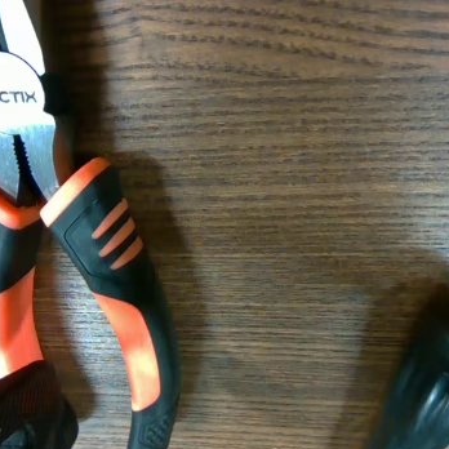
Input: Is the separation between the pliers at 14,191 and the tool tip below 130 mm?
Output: yep
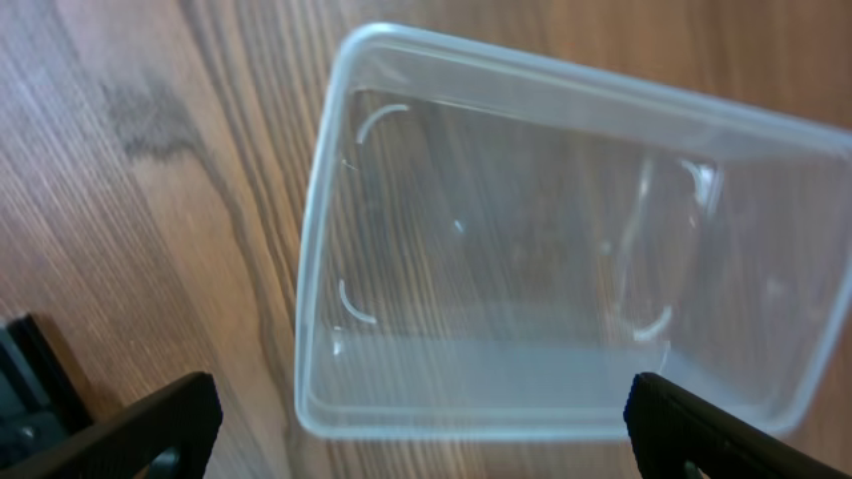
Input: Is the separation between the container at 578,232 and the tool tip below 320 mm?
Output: yep
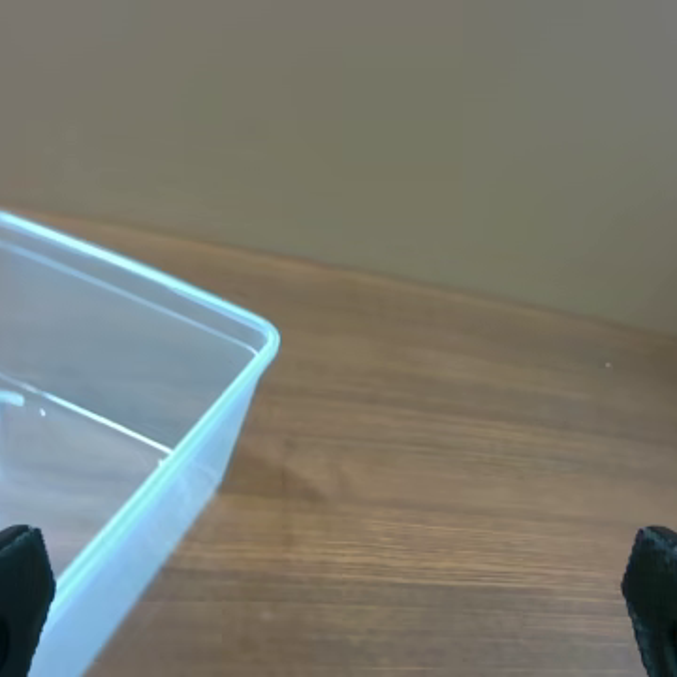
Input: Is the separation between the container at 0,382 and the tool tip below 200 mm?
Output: nope
